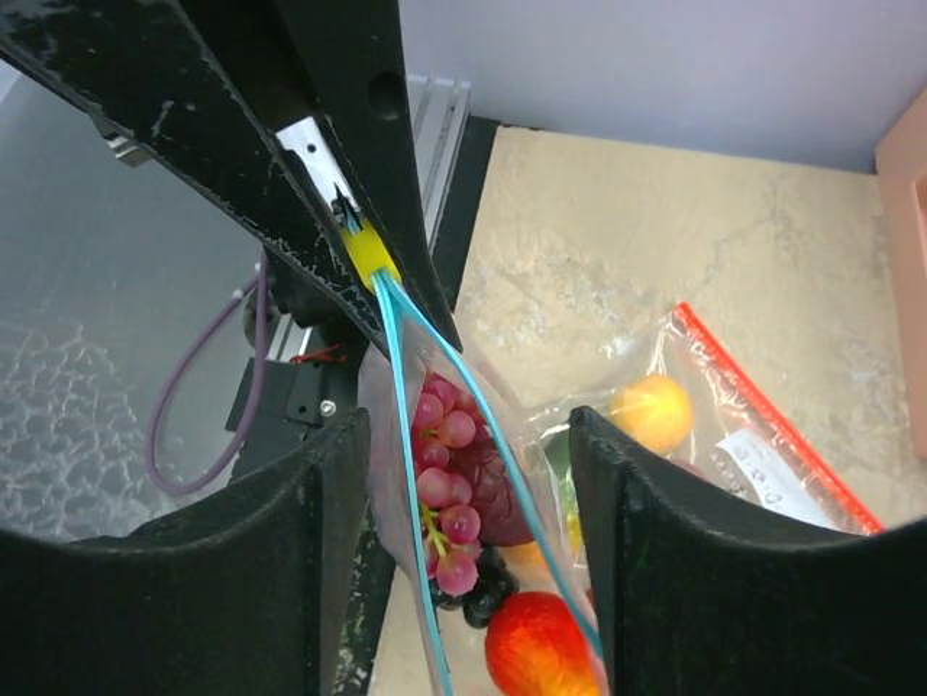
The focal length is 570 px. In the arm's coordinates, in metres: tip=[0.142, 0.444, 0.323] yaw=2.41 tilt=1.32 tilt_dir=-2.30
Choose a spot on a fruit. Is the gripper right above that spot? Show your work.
Fruit: at (652, 409)
Where the gripper would land: (479, 546)
Offset right in the picture ≈ 0.127 m
Offset up in the picture ≈ 0.087 m
Picture right, in the arm's axes = (cos(yaw), sin(yaw)) = (cos(2.41), sin(2.41)) = (-0.744, 0.668)
Picture up, in the arm's axes = (-sin(yaw), cos(yaw)) = (-0.668, -0.744)
Move = offset right × picture right + offset up × picture up = 0.127 × (-0.744, 0.668) + 0.087 × (-0.668, -0.744) = (-0.153, 0.020) m
Goal = tip + move = (0.142, 0.444) + (-0.153, 0.020) = (-0.011, 0.464) m
Length of the move = √((-0.153)² + 0.020²) = 0.154 m
Lined up (within 0.02 m)? 0.154 ≥ 0.02, so no
